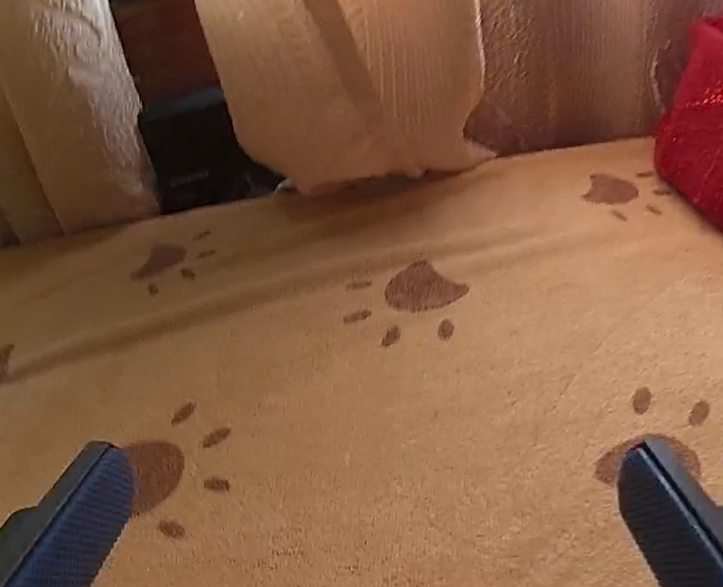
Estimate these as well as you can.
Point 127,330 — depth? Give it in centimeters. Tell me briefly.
The camera depth at point 127,330 is 30.9 centimetres.
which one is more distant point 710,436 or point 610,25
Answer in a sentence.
Of the pair point 710,436 and point 610,25, the one farther out is point 610,25.
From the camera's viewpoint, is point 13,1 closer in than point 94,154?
Yes
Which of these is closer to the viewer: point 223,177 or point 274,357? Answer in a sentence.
Out of point 223,177 and point 274,357, closest to the camera is point 274,357.
